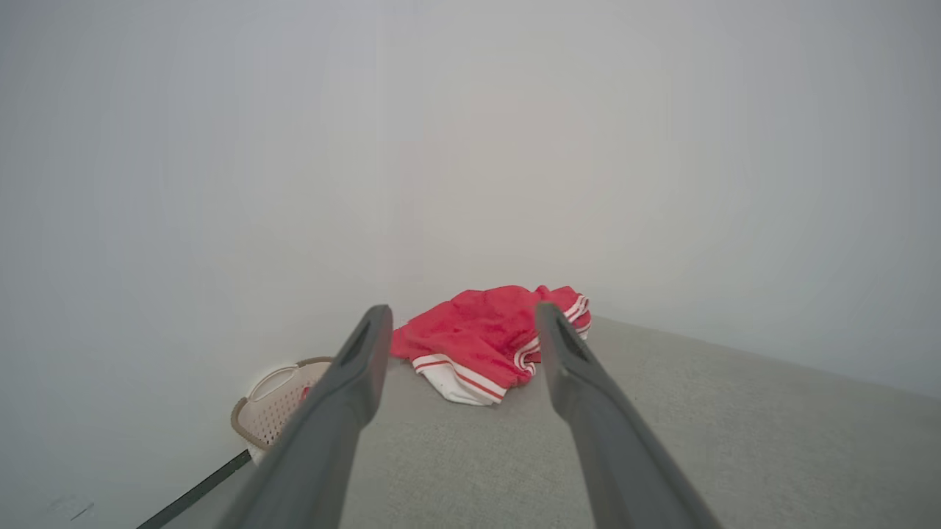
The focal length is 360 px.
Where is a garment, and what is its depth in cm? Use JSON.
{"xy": [468, 344], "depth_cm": 38.6}
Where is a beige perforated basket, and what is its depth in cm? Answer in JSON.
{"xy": [262, 410], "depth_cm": 70.0}
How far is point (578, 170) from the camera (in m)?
0.669
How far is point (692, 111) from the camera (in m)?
0.560
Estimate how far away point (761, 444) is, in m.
0.301
